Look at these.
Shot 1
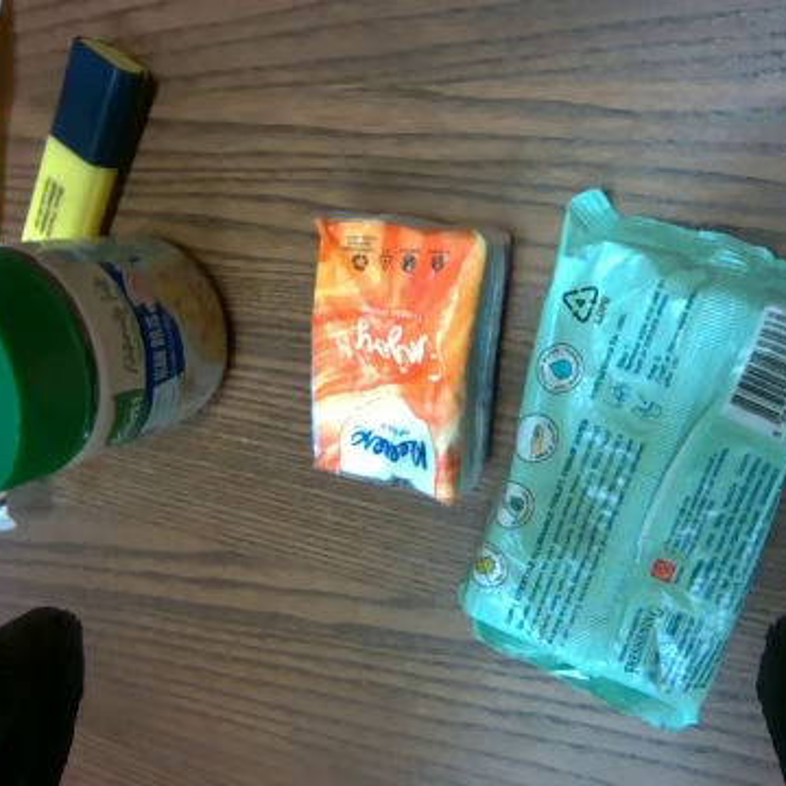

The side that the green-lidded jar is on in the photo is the left.
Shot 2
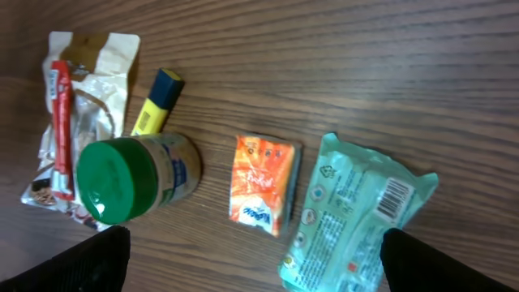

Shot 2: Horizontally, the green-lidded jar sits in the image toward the left.
